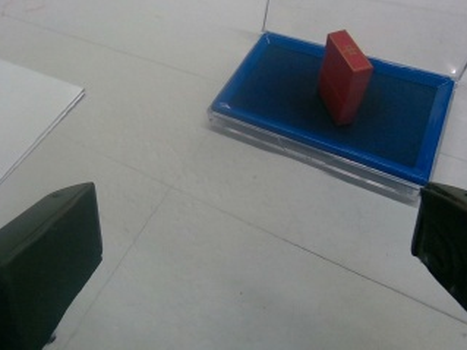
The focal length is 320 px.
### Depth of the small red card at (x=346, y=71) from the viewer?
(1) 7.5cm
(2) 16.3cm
(2)

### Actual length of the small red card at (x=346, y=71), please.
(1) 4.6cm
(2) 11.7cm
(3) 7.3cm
(1)

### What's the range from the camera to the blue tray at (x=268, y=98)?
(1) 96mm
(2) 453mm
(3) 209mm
(3)

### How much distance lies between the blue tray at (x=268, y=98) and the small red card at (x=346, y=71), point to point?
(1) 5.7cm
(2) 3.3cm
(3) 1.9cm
(1)

